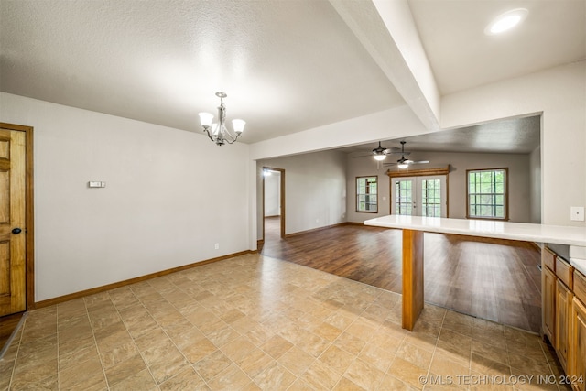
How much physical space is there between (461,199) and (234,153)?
724cm

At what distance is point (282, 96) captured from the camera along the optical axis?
259 centimetres

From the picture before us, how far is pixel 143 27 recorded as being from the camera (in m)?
1.52

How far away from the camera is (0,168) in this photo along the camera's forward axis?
8.00 ft

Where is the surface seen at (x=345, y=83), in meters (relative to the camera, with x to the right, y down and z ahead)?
(0.56, -1.18, 2.29)

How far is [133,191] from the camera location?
3.38m

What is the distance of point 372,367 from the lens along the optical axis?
5.62ft

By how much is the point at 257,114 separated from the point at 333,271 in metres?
2.87

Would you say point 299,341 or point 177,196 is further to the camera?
point 177,196

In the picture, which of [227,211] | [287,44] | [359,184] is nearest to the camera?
[287,44]

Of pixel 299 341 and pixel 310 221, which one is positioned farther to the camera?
pixel 310 221

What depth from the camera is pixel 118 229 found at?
10.6 feet

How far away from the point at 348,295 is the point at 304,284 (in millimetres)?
677

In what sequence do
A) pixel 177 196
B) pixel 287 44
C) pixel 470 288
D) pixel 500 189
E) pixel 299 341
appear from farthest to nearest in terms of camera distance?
pixel 500 189
pixel 177 196
pixel 470 288
pixel 299 341
pixel 287 44

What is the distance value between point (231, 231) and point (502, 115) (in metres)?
4.51

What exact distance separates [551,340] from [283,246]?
451cm

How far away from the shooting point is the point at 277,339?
2.06 meters

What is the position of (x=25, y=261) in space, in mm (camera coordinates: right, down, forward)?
(-3178, 782, 2568)

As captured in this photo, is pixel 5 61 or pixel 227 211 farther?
pixel 227 211

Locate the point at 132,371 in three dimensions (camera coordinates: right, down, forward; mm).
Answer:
(-1269, 1388, 1709)

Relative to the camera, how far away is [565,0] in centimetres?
130

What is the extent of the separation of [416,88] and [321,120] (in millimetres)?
1910

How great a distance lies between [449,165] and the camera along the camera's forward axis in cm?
720
